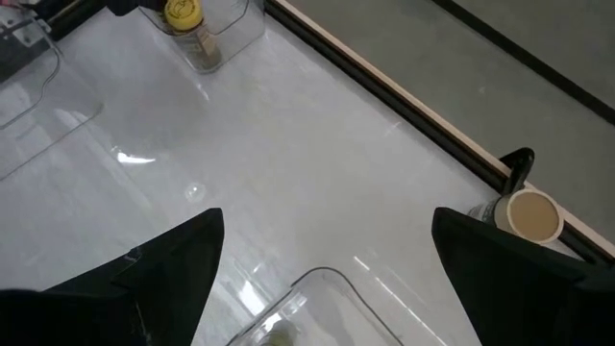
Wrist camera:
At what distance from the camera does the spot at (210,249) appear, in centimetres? 9 centimetres
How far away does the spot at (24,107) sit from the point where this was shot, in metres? 0.51 metres
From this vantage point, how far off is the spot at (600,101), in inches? 55 inches
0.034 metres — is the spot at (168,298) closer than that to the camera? no
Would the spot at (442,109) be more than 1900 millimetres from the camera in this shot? no
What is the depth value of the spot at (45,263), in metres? 0.44 metres
